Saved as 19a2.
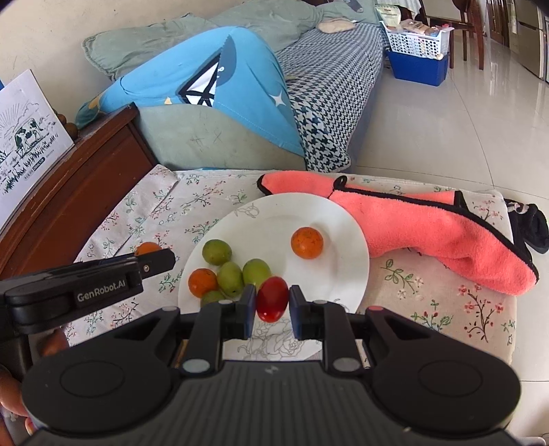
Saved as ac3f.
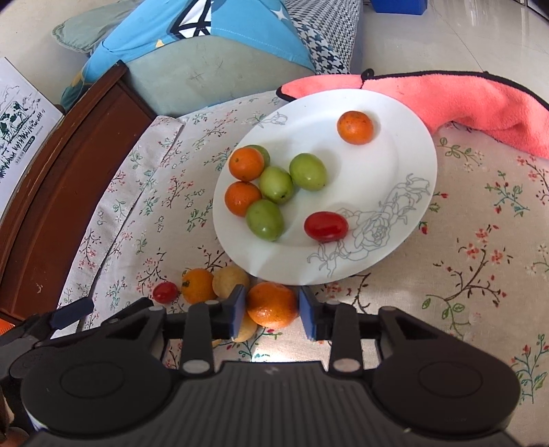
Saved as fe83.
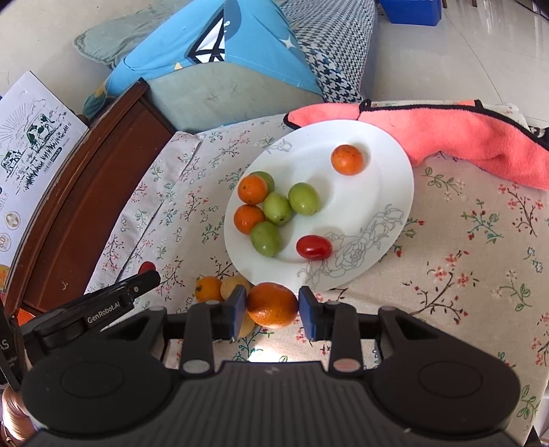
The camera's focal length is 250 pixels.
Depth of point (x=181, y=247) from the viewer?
Roughly 323 millimetres.

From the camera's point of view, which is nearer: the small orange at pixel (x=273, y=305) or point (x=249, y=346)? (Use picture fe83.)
Looks like the small orange at pixel (x=273, y=305).

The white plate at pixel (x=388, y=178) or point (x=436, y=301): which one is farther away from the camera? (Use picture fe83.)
The white plate at pixel (x=388, y=178) is further away.

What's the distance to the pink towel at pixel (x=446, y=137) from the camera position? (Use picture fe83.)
I'd say 178 millimetres.

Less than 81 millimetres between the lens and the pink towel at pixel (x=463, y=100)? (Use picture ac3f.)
Nope

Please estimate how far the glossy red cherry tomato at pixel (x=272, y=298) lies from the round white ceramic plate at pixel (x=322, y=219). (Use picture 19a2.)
Just about 155 millimetres.

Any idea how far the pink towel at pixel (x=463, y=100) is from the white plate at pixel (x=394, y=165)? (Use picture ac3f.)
It's about 91 millimetres.

